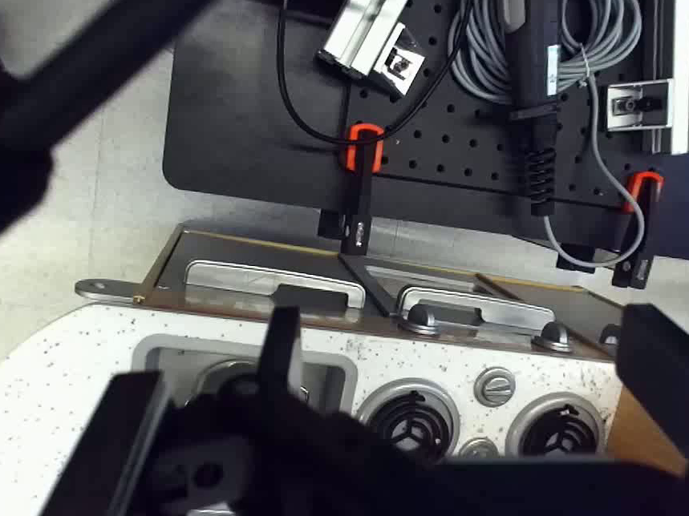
[request] how far away is the spot at (473, 308) from the spot at (326, 141)
(A) 70.5 cm
(B) 38.3 cm
[reply] B
[request] I need to know: is the spot at (549, 406) nearer the camera than the spot at (326, 141) is?
(A) No
(B) Yes
[reply] A
[request] Which object has the greater depth, the spot at (473, 308) or the spot at (98, 189)?
(A) the spot at (98, 189)
(B) the spot at (473, 308)
[reply] A
[request] Checking: how far is the spot at (453, 417) from my camera right now?
(A) 39.0 cm
(B) 11.5 cm
(C) 21.2 cm
(D) 71.9 cm
[reply] D
[request] How far away from the viewer does the spot at (397, 316) sit?
(A) 78.3 cm
(B) 148.2 cm
[reply] A
[request] camera to the spot at (337, 19) distance pls
(A) 104.2 cm
(B) 51.0 cm
[reply] B
